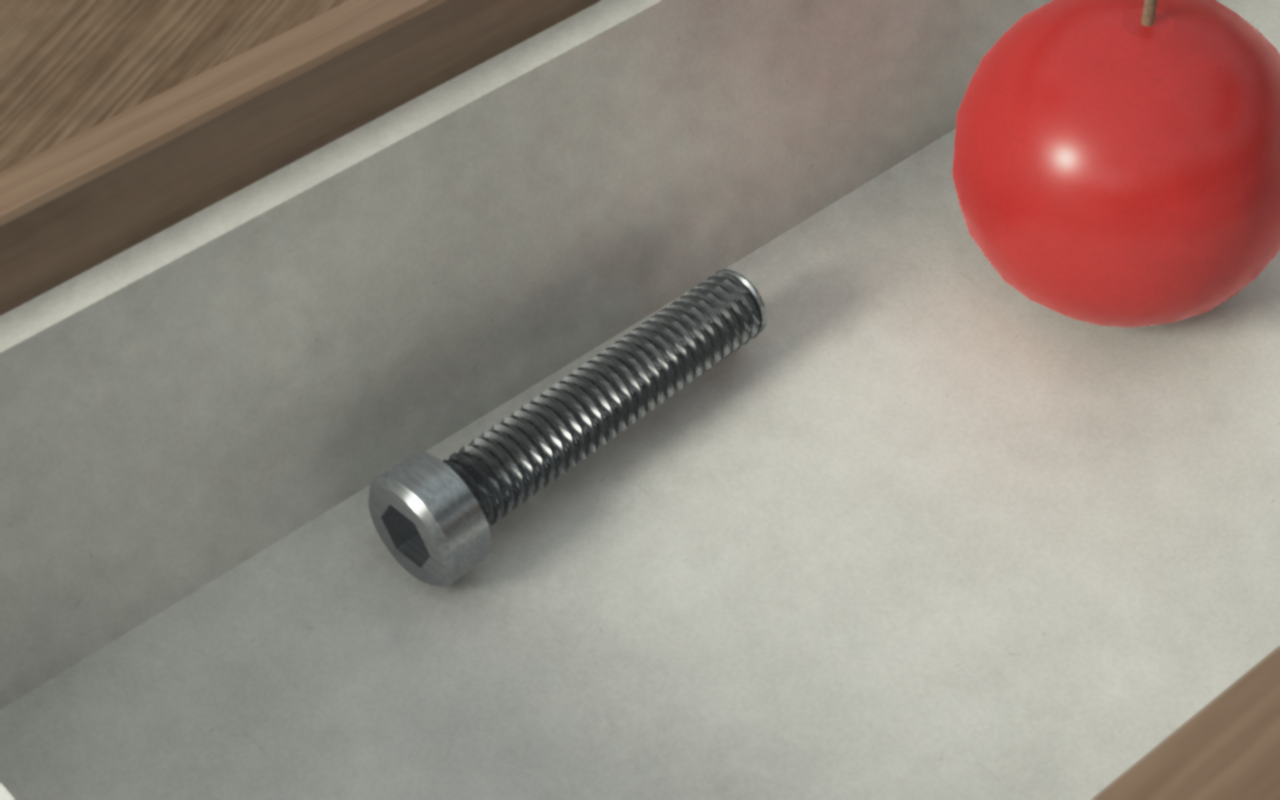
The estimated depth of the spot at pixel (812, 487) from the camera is 19.2 in.
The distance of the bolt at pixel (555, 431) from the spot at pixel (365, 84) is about 3.1 in.
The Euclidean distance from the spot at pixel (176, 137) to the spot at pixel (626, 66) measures 3.9 in.
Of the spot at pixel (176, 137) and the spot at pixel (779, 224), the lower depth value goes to the spot at pixel (176, 137).
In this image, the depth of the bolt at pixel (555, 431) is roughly 18.7 in.
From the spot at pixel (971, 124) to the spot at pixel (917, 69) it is 2.1 in.
